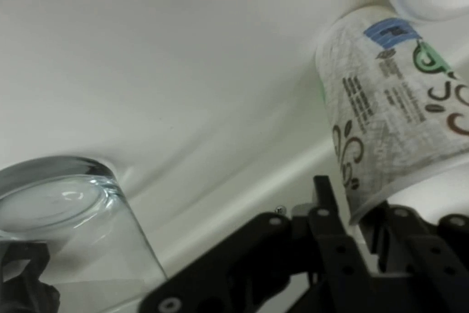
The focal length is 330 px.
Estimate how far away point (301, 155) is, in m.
0.353
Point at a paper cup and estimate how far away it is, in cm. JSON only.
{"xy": [430, 156], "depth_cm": 12.4}
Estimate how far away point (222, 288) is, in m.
0.089
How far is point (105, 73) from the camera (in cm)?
13.9
